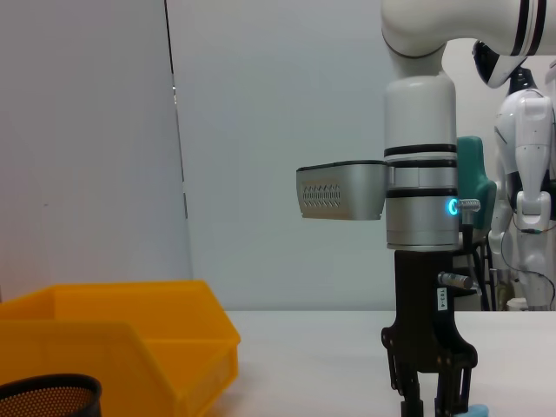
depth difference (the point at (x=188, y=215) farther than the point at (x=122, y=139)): 6 inches
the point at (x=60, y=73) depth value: 24 inches
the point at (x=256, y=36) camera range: 33 inches
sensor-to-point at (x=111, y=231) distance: 27 inches
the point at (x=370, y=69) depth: 31 inches
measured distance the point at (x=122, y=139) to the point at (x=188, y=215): 8 inches
